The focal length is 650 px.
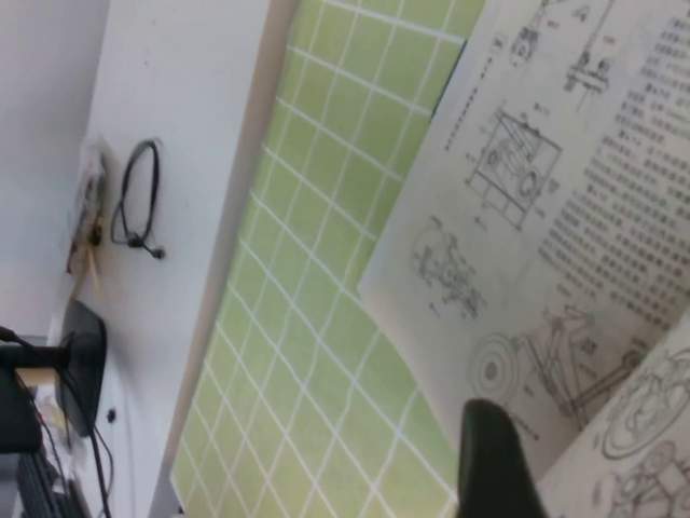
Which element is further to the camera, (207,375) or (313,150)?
(207,375)

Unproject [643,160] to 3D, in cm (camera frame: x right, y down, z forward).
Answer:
(10.7, -4.0, 23.5)

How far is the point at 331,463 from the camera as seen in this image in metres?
0.41

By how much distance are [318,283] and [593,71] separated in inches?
9.56

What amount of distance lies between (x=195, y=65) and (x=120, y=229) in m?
0.27

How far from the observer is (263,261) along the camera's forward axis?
0.54m

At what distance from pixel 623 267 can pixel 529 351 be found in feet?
0.17

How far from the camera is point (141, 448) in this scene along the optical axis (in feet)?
2.32

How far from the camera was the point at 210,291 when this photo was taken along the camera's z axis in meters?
0.62

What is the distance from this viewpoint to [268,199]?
21.33 inches

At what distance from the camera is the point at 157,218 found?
75.2cm

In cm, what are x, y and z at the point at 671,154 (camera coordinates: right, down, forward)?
(11.2, -4.1, 22.6)

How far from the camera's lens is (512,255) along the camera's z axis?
282 mm

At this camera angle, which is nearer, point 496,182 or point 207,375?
point 496,182

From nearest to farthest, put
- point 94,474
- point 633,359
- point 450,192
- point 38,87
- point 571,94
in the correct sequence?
point 633,359 < point 571,94 < point 450,192 < point 94,474 < point 38,87

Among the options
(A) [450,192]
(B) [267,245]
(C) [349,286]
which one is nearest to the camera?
(A) [450,192]

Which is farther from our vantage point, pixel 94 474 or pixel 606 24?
pixel 94 474

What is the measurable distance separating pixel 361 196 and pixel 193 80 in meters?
0.36

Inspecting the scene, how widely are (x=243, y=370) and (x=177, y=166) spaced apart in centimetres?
28.5

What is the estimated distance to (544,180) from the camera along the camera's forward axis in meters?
0.28

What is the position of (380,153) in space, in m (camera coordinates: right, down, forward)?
(0.024, -0.077, 0.421)

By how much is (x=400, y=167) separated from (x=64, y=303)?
2.720ft

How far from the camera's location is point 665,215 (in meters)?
0.22
